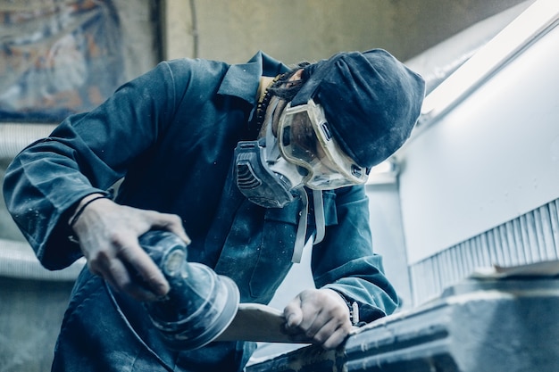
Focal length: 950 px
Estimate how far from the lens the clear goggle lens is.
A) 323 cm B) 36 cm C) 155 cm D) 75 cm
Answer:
C) 155 cm
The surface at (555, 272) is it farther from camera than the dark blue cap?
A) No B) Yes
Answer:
A) No
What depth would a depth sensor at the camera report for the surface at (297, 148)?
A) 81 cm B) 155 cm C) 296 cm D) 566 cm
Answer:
B) 155 cm
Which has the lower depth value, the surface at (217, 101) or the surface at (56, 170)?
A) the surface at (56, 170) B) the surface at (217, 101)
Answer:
A) the surface at (56, 170)
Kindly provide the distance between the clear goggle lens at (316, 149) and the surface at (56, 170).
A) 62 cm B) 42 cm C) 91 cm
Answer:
B) 42 cm
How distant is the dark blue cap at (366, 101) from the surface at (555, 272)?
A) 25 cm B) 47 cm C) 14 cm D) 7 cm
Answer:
B) 47 cm
